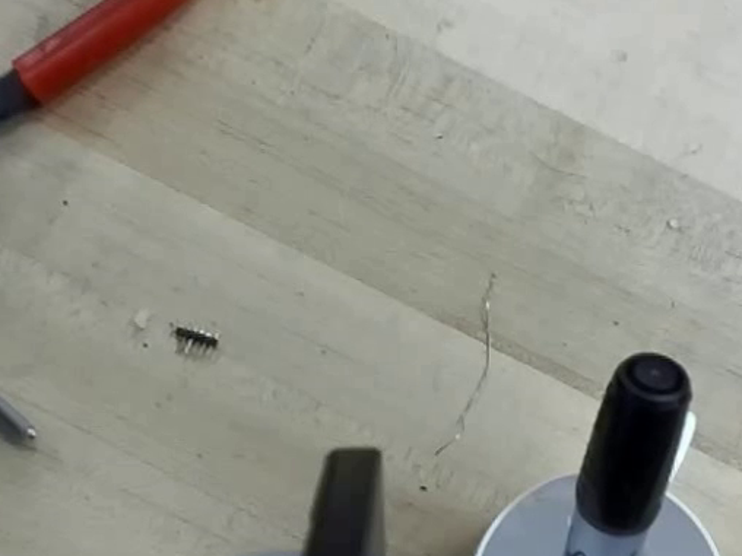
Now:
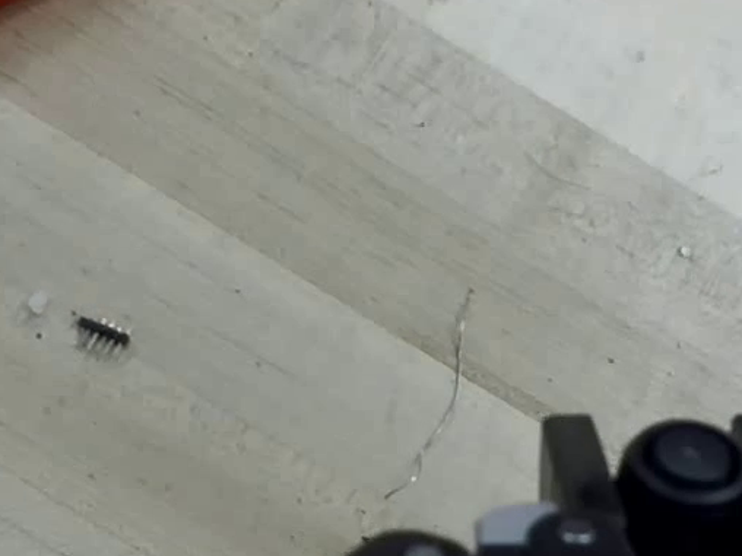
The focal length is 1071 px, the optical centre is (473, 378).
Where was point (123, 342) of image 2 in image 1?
[213, 344]
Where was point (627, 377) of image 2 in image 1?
[630, 335]
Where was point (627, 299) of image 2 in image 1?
[626, 270]
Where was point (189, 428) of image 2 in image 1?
[272, 410]
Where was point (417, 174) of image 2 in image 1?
[439, 180]
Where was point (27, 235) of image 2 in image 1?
[127, 264]
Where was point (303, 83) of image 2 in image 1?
[337, 112]
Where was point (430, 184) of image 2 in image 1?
[451, 187]
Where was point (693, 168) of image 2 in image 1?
[675, 150]
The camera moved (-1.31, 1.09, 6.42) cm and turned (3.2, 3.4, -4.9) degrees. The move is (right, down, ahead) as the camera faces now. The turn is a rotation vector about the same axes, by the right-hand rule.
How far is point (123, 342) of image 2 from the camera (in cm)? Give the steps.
Match in image 1: (213, 344)
Lens distortion: small
Without the rotation = (213, 344) rotated by (-3.2, -3.4, 4.9) degrees = (146, 379)
Shift in y = 379 - 342 = 37 px
Pixels from centre = 379 - 378 = 1 px
Depth = (focal length × move down - pixels from centre × move ahead) / shift = (1071 × 1.09 - 1 × 6.42) / 37 = (1167.39 - 6.42) / 37 = 1160.97 / 37 = 31.4 cm
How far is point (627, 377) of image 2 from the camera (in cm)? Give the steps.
Match in image 1: (630, 335)
Lens distortion: small
Without the rotation = (630, 335) rotated by (-3.2, -3.4, 4.9) degrees = (566, 406)
Shift in x = 566 - 627 = -61 px
Pixels from centre = 566 - 473 = 93 px
Depth = (focal length × move right - pixels from centre × move ahead) / shift = (1071 × (-1.31) - 93 × 6.42) / (-61) = (-1403.01 - 597.06) / (-61) = -2000.07 / (-61) = 32.8 cm
